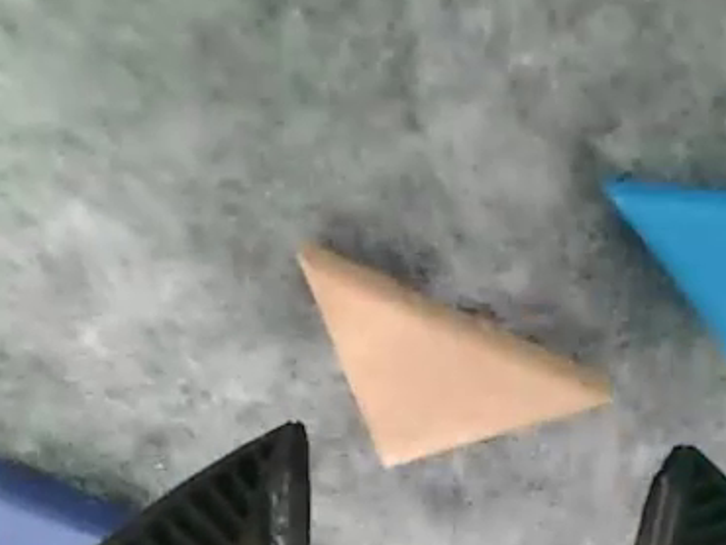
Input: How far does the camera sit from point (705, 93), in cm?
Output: Around 11.3 cm.
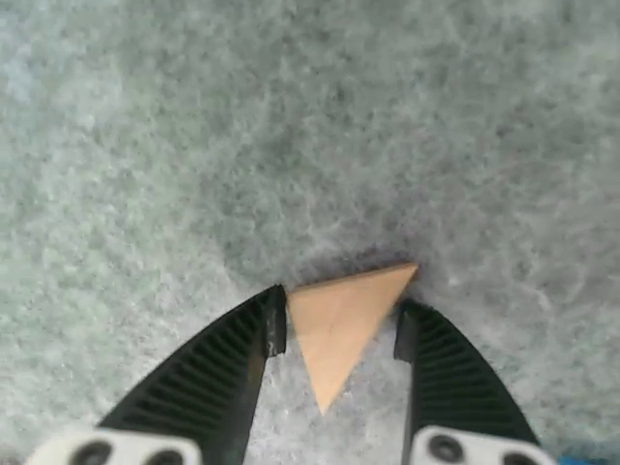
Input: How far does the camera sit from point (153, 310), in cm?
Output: Around 12.5 cm.
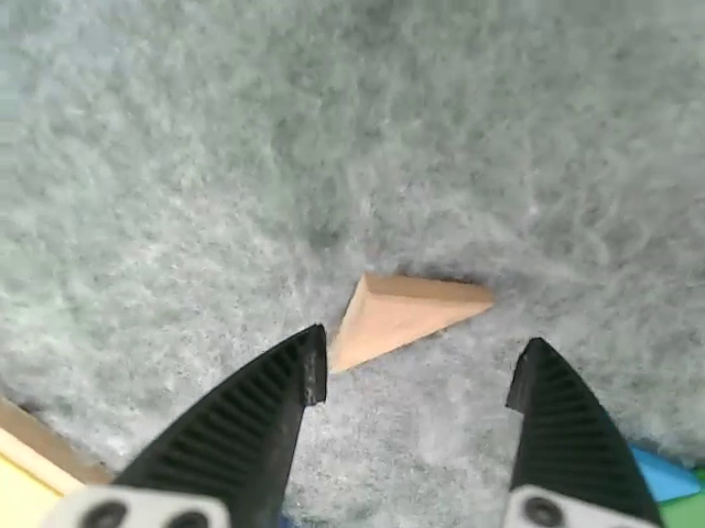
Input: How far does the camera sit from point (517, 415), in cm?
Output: Around 14.9 cm.
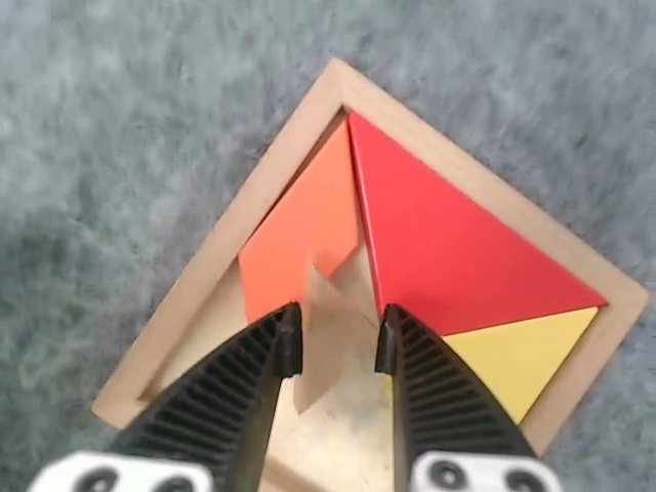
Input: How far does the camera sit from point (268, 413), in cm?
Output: Around 10.8 cm.
